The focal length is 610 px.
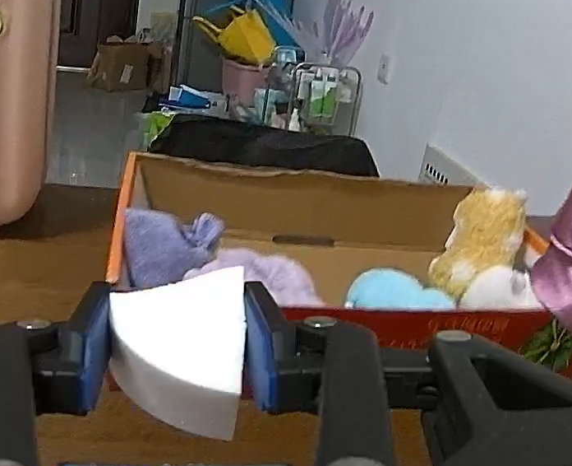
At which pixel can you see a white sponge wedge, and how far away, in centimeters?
[177,361], 12.2 centimeters

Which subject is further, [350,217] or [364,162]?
[364,162]

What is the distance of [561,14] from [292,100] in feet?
3.746

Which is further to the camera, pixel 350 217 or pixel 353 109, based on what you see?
pixel 353 109

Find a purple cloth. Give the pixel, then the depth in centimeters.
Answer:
(163, 250), 36.7 centimeters

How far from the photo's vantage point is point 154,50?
13.653ft

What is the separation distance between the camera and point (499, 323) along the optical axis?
14.45 inches

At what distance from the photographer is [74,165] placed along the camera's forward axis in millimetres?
2805

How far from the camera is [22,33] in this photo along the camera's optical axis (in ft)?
1.329

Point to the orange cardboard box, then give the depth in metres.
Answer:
(315,188), 0.556 metres

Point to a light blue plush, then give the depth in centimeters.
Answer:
[397, 291], 42.6 centimeters

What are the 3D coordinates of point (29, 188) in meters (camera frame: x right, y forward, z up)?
(-0.206, 0.464, 0.033)

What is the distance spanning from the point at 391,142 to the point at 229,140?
0.748 metres

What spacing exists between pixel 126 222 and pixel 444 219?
0.345m

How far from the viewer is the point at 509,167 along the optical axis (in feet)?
4.307

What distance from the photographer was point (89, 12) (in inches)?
173.23

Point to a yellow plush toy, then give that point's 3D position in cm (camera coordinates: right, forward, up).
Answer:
(483,234), at (15.5, 46.5, -0.4)

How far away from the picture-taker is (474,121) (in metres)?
1.455

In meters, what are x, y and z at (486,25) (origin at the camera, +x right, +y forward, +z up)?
(0.506, 1.389, 0.484)

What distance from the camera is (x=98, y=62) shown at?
406.0cm

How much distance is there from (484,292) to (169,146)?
0.950 metres

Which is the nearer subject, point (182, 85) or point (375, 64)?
point (375, 64)
